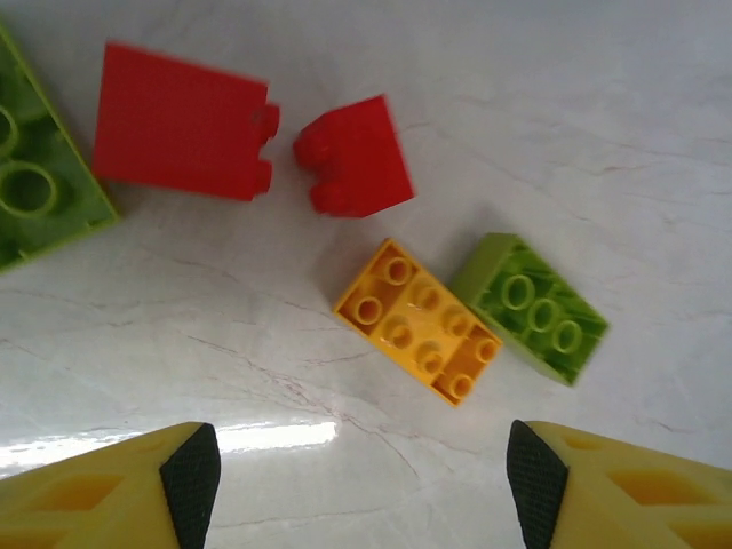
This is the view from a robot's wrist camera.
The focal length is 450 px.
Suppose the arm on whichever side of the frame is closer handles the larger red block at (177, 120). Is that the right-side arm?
no
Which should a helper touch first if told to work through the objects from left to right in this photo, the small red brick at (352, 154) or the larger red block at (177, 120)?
the larger red block
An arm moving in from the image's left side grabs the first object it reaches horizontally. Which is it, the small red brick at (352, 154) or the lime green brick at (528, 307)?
the small red brick
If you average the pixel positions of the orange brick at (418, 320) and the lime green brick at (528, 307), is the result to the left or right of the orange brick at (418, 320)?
right
